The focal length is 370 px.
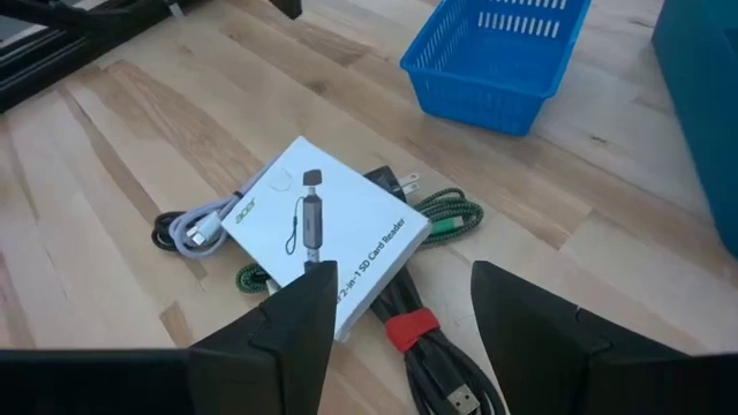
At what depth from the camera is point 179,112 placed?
388 millimetres

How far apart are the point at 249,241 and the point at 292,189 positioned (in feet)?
0.142

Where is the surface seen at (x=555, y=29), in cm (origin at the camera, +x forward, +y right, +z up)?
(34.3, 17.1, 16.7)

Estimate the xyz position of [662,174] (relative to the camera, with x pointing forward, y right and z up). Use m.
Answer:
(0.265, 0.209, 0.025)

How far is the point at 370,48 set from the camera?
1.294 ft

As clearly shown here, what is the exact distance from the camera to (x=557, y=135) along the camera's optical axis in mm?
298

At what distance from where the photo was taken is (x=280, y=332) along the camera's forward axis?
6.4 cm

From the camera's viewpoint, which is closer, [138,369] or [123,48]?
[138,369]

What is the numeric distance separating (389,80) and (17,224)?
0.367 metres

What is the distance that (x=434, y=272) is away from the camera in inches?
9.96

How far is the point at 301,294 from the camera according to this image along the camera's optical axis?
0.081 m

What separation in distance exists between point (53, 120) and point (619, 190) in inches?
21.99

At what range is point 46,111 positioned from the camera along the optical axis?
16.80 inches

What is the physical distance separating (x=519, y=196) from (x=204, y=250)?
0.225 meters

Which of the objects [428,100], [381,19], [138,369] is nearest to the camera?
[138,369]

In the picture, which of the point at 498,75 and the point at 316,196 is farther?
the point at 498,75

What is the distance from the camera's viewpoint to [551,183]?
0.275 meters
